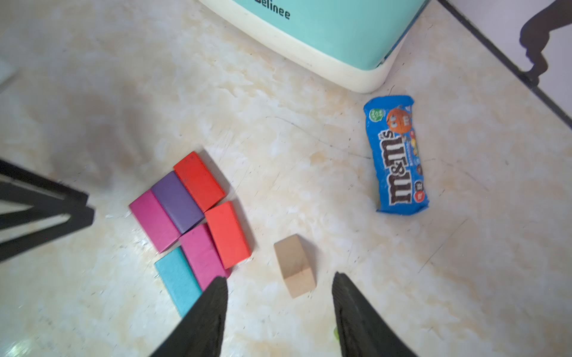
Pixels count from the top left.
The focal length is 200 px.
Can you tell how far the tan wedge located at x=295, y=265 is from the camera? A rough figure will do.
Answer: 20 cm
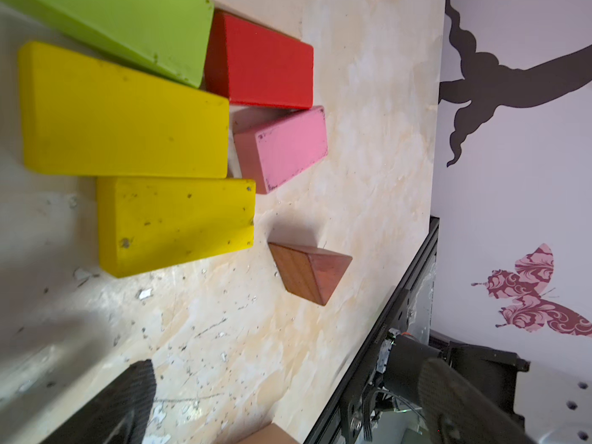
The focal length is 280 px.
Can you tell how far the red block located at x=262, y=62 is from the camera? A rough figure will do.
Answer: 12 cm
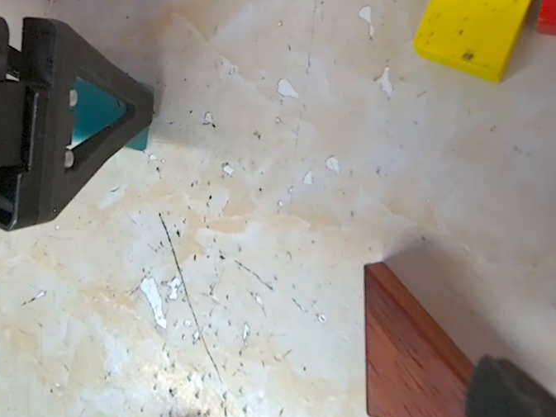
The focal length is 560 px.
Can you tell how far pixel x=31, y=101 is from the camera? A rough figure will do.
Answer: 17 cm
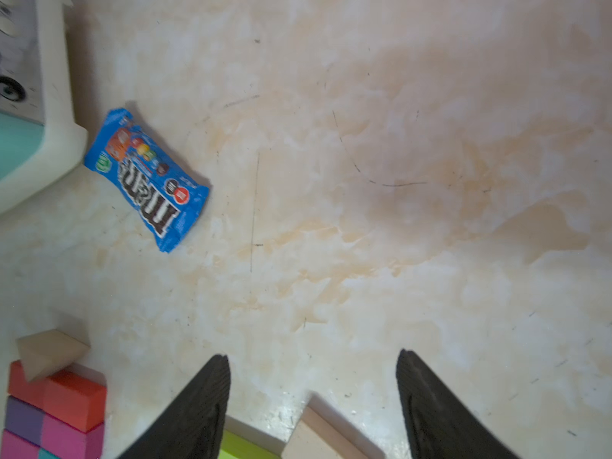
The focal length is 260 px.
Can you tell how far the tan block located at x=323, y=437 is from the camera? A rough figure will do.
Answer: 17 cm
